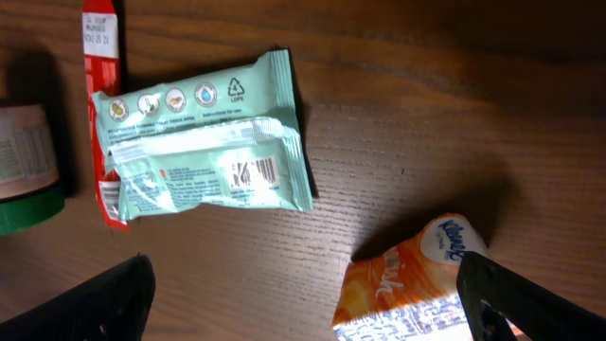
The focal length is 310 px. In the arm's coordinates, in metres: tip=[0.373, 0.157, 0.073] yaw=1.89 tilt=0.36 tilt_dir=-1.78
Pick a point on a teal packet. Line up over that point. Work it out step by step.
Teal packet: at (230, 164)
Spot straight below the gripper: (347, 196)
Error right in the image ≈ -0.062 m
Error up in the image ≈ 0.017 m
Image right, in the arm's axes = (cos(yaw), sin(yaw)) = (cos(1.89), sin(1.89)) = (-0.314, 0.949)
Image up, in the arm's axes = (-sin(yaw), cos(yaw)) = (-0.949, -0.314)
Move = error right × image right + error up × image up = -0.062 × (-0.314, 0.949) + 0.017 × (-0.949, -0.314) = (0.003, -0.064) m
Goal = tip + move = (0.373, 0.157) + (0.003, -0.064) = (0.376, 0.093) m
Length of the move = √(0.003² + (-0.064)²) = 0.064 m
Lined up to begin with (within 0.02 m)? 0.064 ≥ 0.02, so no
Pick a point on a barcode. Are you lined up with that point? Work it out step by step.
Barcode: at (256, 171)
Spot straight below the gripper: (347, 196)
Error right in the image ≈ -0.047 m
Error up in the image ≈ 0.013 m
Image right, in the arm's axes = (cos(yaw), sin(yaw)) = (cos(1.89), sin(1.89)) = (-0.314, 0.949)
Image up, in the arm's axes = (-sin(yaw), cos(yaw)) = (-0.949, -0.314)
Move = error right × image right + error up × image up = -0.047 × (-0.314, 0.949) + 0.013 × (-0.949, -0.314) = (0.002, -0.049) m
Goal = tip + move = (0.373, 0.157) + (0.002, -0.049) = (0.375, 0.108) m
Length of the move = √(0.002² + (-0.049)²) = 0.049 m
Lined up (within 0.02 m)? 0.049 ≥ 0.02, so no
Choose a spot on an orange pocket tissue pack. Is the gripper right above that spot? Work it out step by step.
Orange pocket tissue pack: at (399, 304)
Spot straight below the gripper: (347, 196)
Error right in the image ≈ 0.031 m
Error up in the image ≈ -0.026 m
Image right, in the arm's axes = (cos(yaw), sin(yaw)) = (cos(1.89), sin(1.89)) = (-0.314, 0.949)
Image up, in the arm's axes = (-sin(yaw), cos(yaw)) = (-0.949, -0.314)
Move = error right × image right + error up × image up = 0.031 × (-0.314, 0.949) + (-0.026) × (-0.949, -0.314) = (0.015, 0.038) m
Goal = tip + move = (0.373, 0.157) + (0.015, 0.038) = (0.388, 0.195) m
Length of the move = √(0.015² + 0.038²) = 0.041 m
Lined up (within 0.02 m)? 0.041 ≥ 0.02, so no
